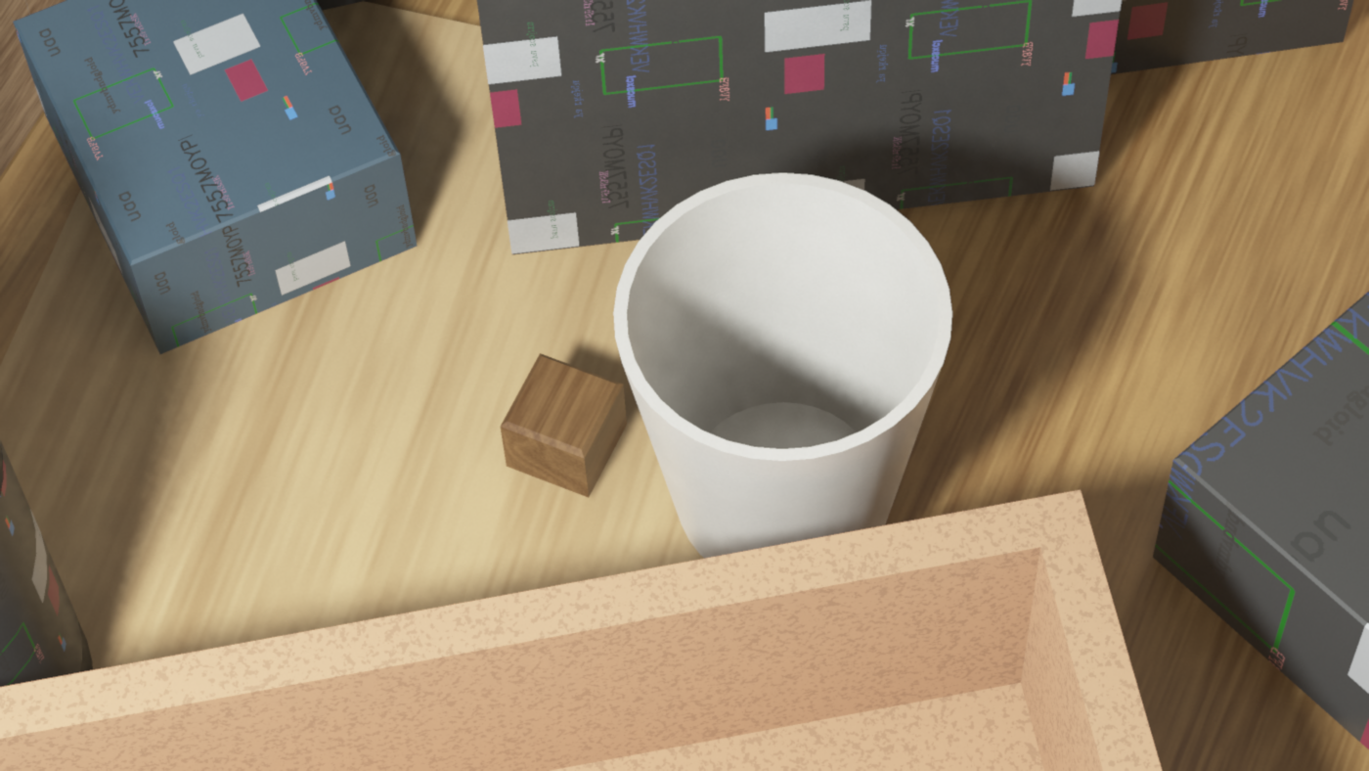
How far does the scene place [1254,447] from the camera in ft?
2.49

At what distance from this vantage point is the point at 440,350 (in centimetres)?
83.9

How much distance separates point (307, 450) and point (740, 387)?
0.373ft

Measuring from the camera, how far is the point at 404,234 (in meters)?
0.85

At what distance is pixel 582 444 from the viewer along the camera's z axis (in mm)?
796

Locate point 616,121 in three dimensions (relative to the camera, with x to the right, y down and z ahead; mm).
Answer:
(-17, -67, 806)

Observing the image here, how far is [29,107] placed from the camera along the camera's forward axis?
6.463 ft

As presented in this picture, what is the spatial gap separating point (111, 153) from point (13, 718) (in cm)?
17.4

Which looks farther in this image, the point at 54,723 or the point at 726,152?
the point at 726,152

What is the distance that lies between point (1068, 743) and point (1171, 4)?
227 millimetres

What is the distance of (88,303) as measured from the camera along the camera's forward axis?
2.787ft

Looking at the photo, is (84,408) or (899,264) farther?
(84,408)

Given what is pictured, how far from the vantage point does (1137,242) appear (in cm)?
85.3

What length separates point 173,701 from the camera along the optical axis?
709 mm

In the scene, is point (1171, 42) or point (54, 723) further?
point (1171, 42)

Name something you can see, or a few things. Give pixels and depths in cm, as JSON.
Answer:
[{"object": "cup", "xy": [781, 356], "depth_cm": 80.9}, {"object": "box", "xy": [218, 152], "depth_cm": 81.8}]

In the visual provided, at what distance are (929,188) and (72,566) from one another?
246 mm

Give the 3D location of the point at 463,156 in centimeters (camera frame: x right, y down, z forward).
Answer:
(-6.0, -6.3, 87.1)
